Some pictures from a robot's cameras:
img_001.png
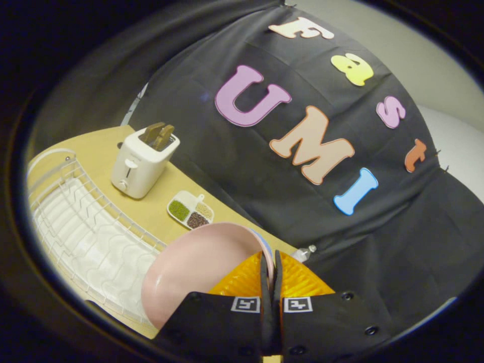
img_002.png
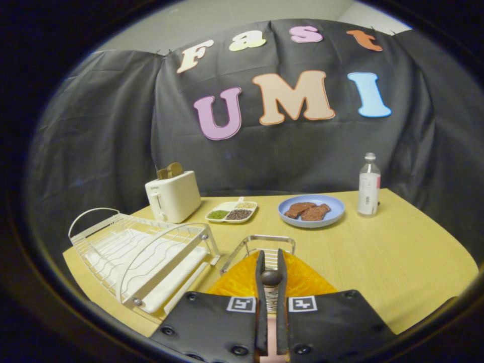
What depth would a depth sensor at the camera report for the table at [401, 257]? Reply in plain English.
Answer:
The table at [401, 257] is at a depth of 16.9 cm.
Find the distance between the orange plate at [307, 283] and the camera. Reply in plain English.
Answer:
The orange plate at [307, 283] is at a depth of 7.7 cm.
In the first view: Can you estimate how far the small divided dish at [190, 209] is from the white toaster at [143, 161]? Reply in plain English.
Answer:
A straight line from the white toaster at [143, 161] to the small divided dish at [190, 209] would be 27.4 cm long.
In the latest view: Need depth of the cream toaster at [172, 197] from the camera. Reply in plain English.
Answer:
The camera's distance to the cream toaster at [172, 197] comes out to 53.2 cm.
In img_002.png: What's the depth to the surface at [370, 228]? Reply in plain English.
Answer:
Along the camera's viewing axis, the surface at [370, 228] is 29.6 cm out.
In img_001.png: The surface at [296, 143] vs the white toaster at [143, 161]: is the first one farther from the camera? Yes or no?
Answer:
yes
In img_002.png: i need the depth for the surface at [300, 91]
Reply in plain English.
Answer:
Looking through the camera, the surface at [300, 91] is about 62.8 cm away.
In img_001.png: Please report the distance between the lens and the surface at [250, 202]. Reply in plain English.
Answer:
The camera is separated from the surface at [250, 202] by 84.5 cm.
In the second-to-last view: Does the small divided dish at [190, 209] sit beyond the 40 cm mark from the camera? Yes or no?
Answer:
yes
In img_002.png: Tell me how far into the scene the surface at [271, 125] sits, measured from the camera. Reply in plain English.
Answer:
The distance from the camera to the surface at [271, 125] is 72.3 cm.
